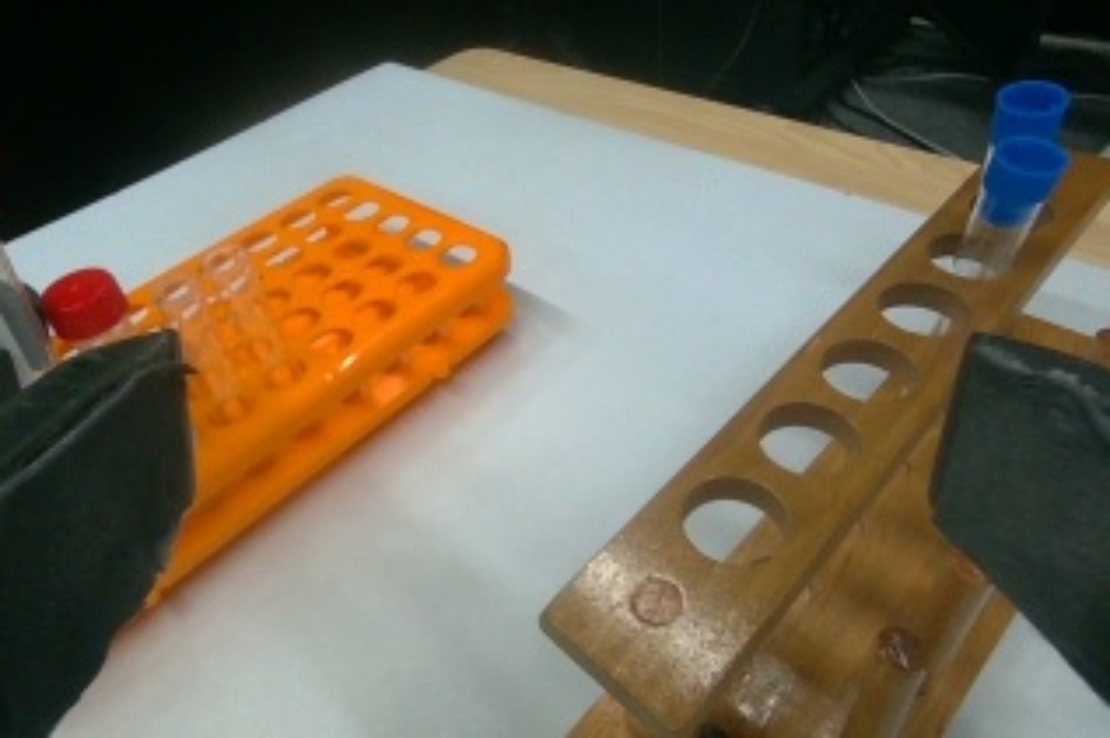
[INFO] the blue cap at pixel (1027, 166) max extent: 2.3 centimeters
